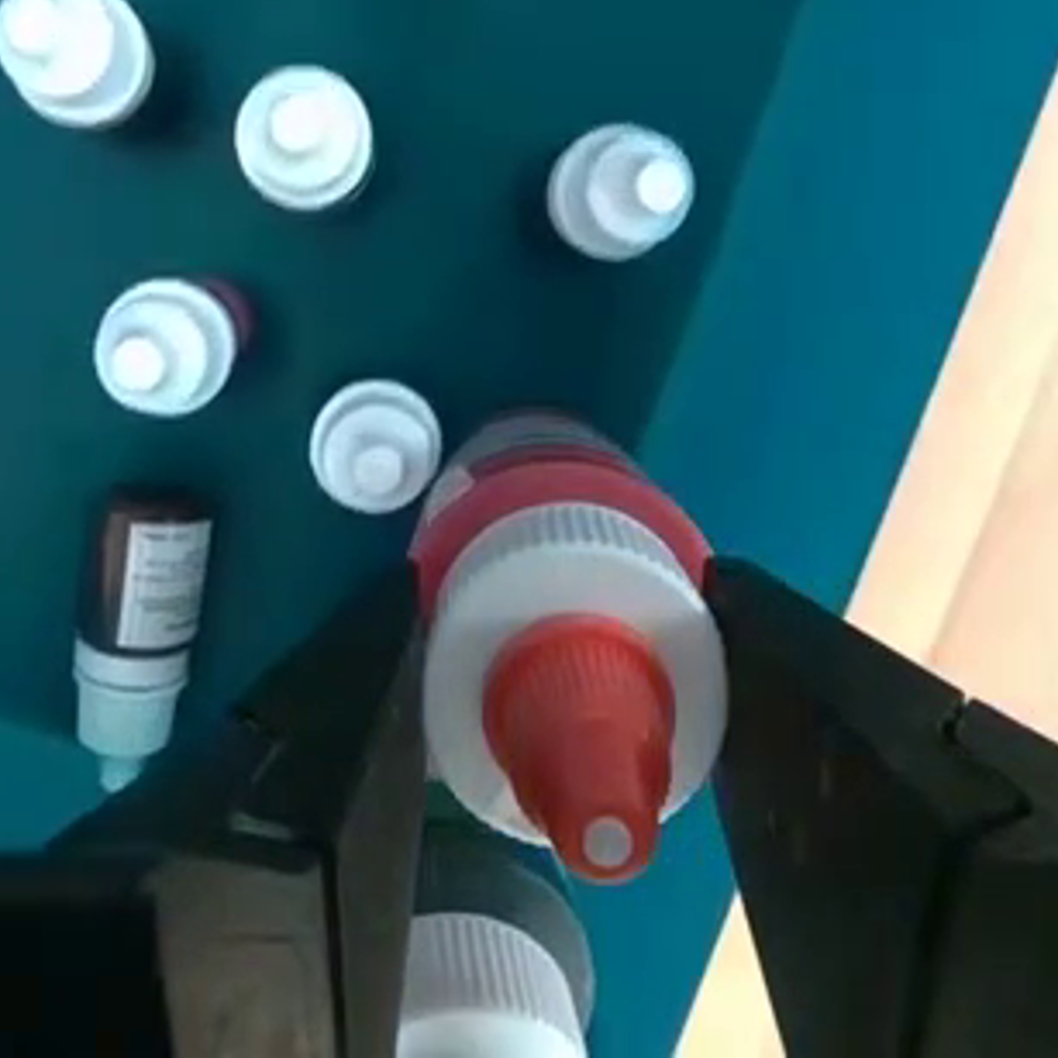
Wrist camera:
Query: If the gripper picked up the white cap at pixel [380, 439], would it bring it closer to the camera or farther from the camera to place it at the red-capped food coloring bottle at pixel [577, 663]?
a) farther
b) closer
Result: b) closer
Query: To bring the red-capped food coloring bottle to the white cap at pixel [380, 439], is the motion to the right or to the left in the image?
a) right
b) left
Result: b) left
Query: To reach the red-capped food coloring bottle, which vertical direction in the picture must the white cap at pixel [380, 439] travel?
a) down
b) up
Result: a) down
